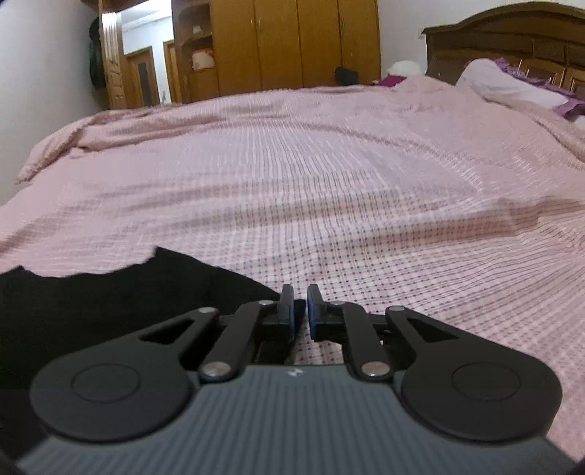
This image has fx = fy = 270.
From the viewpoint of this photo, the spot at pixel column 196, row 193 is 34.3 centimeters away.
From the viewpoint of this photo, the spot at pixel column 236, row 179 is 36.2 centimeters away.
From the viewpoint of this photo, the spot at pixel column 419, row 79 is 110.4 centimeters away.
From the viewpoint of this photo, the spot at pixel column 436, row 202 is 25.9 centimeters away.
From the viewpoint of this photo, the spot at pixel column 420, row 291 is 18.7 centimeters away.
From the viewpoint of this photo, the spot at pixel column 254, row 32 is 206.7 centimeters away.
